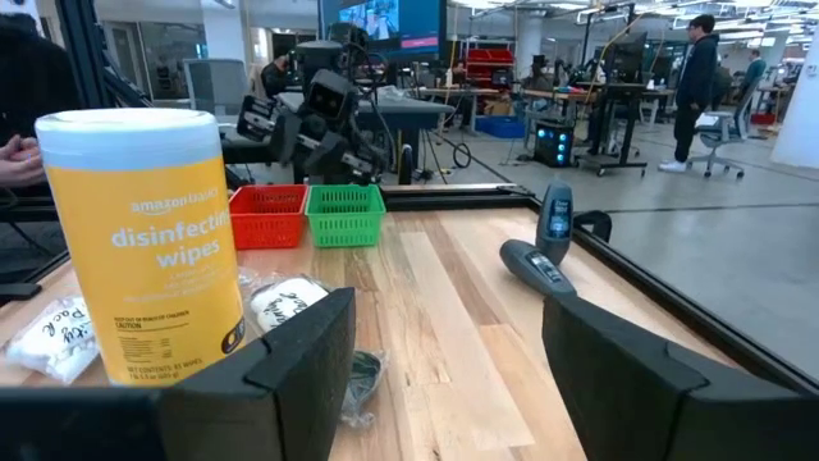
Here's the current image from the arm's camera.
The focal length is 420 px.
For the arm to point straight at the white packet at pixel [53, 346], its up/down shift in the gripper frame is 151 mm down.
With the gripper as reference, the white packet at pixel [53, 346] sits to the left.
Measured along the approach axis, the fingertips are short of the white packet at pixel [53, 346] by 188 mm.
